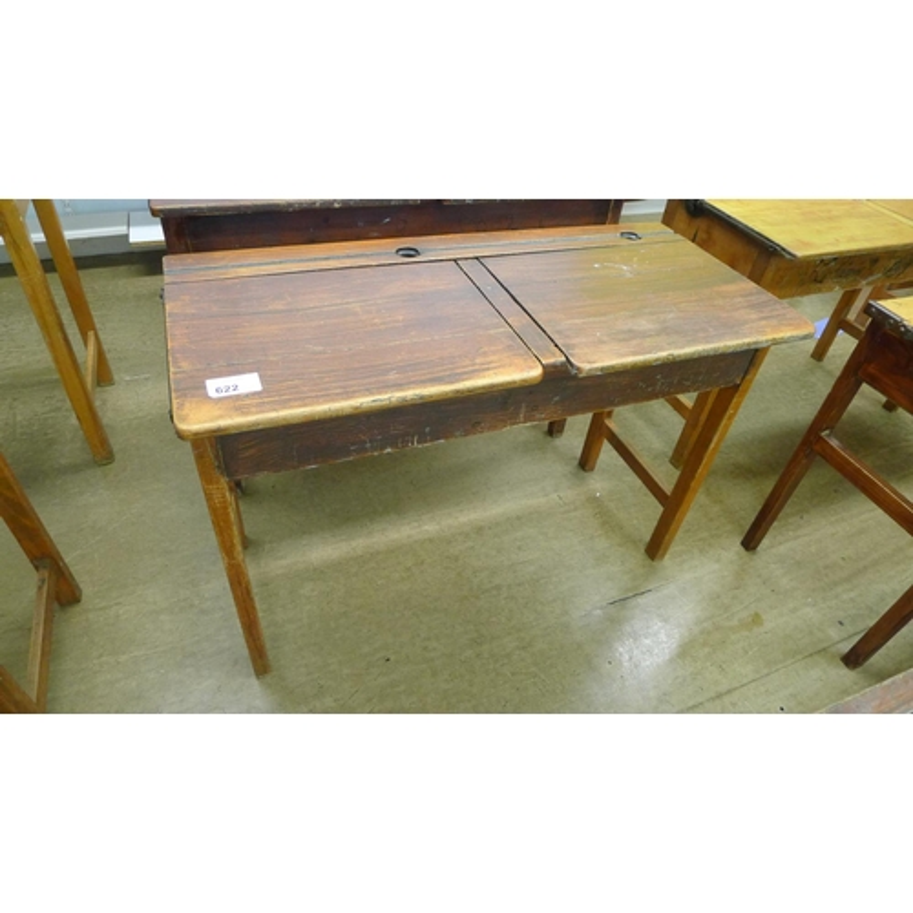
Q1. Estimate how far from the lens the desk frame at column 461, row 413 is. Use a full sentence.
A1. The desk frame at column 461, row 413 has a depth from the camera of 1198 millimeters.

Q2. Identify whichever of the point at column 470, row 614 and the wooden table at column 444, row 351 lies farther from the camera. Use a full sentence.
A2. Of the point at column 470, row 614 and the wooden table at column 444, row 351, the more remote from the camera is the point at column 470, row 614.

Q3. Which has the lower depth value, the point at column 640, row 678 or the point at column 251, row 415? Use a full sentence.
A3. The nearer to the camera, of the point at column 640, row 678 and the point at column 251, row 415, is the point at column 251, row 415.

